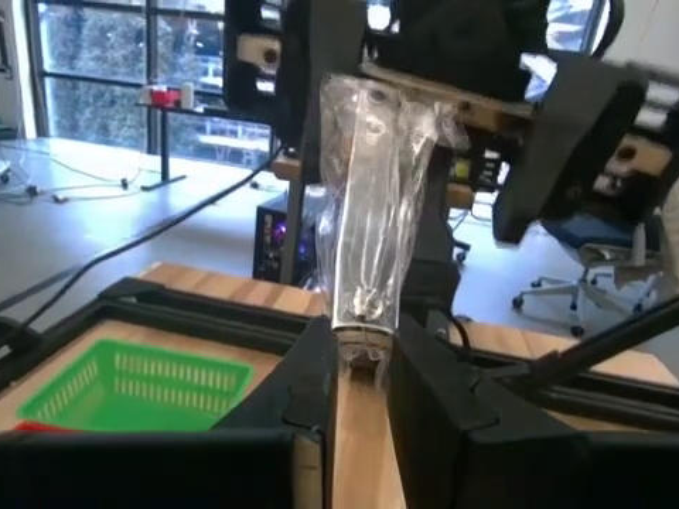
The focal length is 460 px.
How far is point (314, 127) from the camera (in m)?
0.14
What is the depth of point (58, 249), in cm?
276.1
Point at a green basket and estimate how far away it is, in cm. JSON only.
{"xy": [133, 388], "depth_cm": 43.0}
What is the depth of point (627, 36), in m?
3.33
